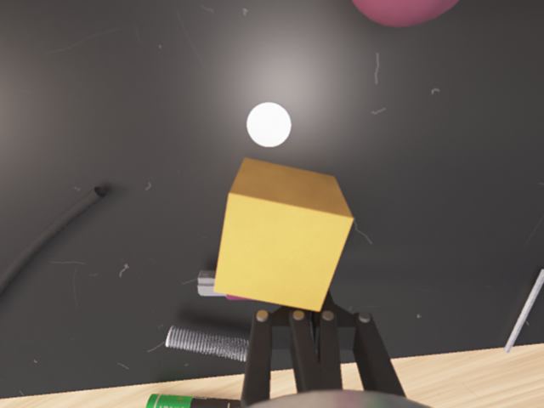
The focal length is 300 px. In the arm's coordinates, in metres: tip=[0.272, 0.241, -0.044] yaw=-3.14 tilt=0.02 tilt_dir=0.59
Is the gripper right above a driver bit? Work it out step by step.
Driver bit: at (524, 311)
Spot straight below the gripper: (304, 271)
Gap right in the image ≈ 0.125 m
Gap up in the image ≈ -0.022 m
Image right, in the arm's axes = (cos(yaw), sin(yaw)) = (cos(-3.14), sin(-3.14)) = (-1.000, -0.002)
Image up, in the arm's axes = (-sin(yaw), cos(yaw)) = (0.002, -1.000)
Move = gap right × image right + gap up × image up = 0.125 × (-1.000, -0.002) + (-0.022) × (0.002, -1.000) = (-0.125, 0.022) m
New position = tip + move = (0.272, 0.241) + (-0.125, 0.022) = (0.147, 0.263) m
Distance to move = √((-0.125)² + 0.022²) = 0.127 m
Lined up (within 0.02 m)? 0.127 ≥ 0.02, so no
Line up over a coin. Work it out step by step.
Coin: at (269, 124)
Spot straight below the gripper: (304, 271)
Gap right in the image ≈ -0.019 m
Gap up in the image ≈ 0.081 m
Image right, in the arm's axes = (cos(yaw), sin(yaw)) = (cos(-3.14), sin(-3.14)) = (-1.000, -0.002)
Image up, in the arm's axes = (-sin(yaw), cos(yaw)) = (0.002, -1.000)
Move = gap right × image right + gap up × image up = -0.019 × (-1.000, -0.002) + 0.081 × (0.002, -1.000) = (0.019, -0.081) m
New position = tip + move = (0.272, 0.241) + (0.019, -0.081) = (0.291, 0.160) m
Distance to move = √(0.019² + (-0.081)²) = 0.083 m
Lined up already (within 0.02 m)? 0.083 ≥ 0.02, so no
